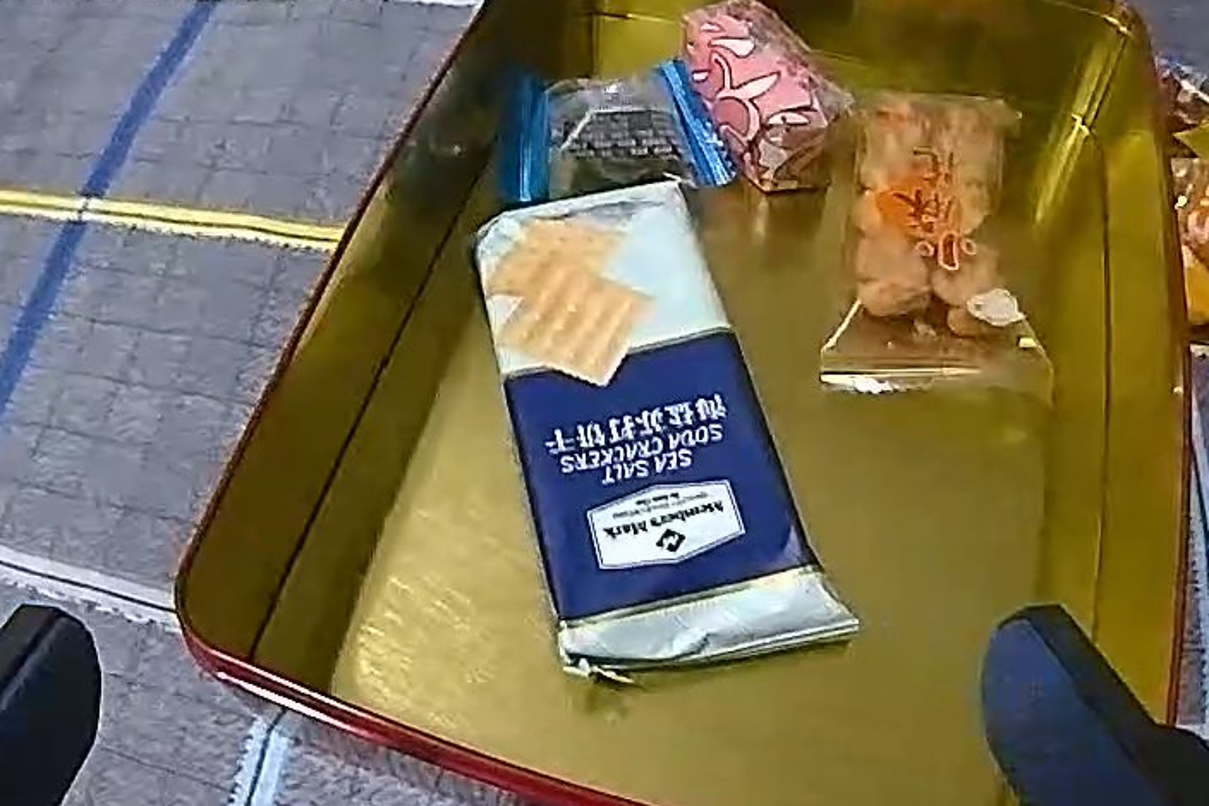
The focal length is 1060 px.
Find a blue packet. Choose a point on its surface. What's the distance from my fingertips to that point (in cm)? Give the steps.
Where the fingertips would meet: pixel (542, 587), depth: about 13.1 cm
Blue packet: pixel (679, 550), depth: about 20.6 cm
Ahead = object depth - fingertip depth = 20.6 - 13.1 = 7.5 cm
Right of the fingertips: about 2.7 cm
Down from the fingertips: about 1.3 cm
Distance = sqrt(ahead^2 + right^2 + down^2) = sqrt(7.5^2 + 2.7^2 + 1.3^2) = 8.1 cm
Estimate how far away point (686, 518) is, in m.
0.210
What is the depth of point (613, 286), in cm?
24.6
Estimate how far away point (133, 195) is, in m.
0.299
